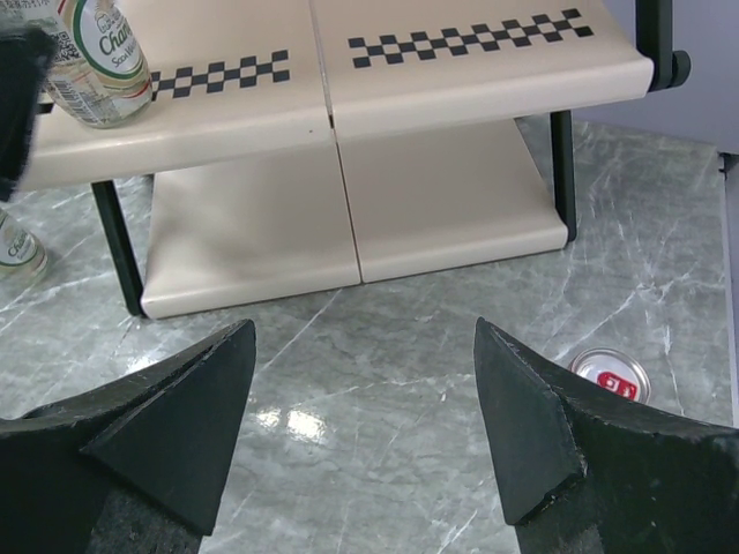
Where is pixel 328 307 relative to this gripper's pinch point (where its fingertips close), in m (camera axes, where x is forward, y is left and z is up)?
(0.338, 0.048, -0.016)

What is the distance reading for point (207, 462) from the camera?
4.31 inches

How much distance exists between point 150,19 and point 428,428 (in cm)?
42.9

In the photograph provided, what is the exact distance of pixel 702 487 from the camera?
4.7cm

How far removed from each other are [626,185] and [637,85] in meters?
0.264

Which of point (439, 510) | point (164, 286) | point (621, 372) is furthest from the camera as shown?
point (164, 286)

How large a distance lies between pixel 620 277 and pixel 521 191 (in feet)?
0.472

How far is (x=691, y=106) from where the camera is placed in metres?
0.557

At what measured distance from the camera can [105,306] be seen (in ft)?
1.634

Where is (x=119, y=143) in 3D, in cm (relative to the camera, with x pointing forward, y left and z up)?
(29.6, 17.1, 8.7)

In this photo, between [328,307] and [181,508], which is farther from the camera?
[328,307]

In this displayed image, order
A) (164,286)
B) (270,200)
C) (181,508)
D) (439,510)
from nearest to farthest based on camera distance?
1. (181,508)
2. (439,510)
3. (164,286)
4. (270,200)

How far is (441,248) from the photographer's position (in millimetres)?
489

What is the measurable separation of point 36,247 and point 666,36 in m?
0.635

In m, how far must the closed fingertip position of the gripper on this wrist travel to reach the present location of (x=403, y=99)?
0.211

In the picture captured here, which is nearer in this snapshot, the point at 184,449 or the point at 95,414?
the point at 95,414

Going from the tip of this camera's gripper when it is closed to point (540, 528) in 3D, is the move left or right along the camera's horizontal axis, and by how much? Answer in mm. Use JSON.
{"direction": "right", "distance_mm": 37}

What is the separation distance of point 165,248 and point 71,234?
149 millimetres

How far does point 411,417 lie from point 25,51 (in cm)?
37.7

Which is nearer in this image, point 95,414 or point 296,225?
point 95,414

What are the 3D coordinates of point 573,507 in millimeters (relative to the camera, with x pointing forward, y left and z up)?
(70, -31, -36)

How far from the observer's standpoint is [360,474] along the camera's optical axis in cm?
40.3

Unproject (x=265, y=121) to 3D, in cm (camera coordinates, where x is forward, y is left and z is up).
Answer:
(30.2, 7.6, 10.2)

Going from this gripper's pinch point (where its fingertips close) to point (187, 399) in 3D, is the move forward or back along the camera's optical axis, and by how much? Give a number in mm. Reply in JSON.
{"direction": "back", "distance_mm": 51}

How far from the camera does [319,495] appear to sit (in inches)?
15.58

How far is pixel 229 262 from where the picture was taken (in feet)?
1.608

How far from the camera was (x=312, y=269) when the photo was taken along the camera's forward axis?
482 mm
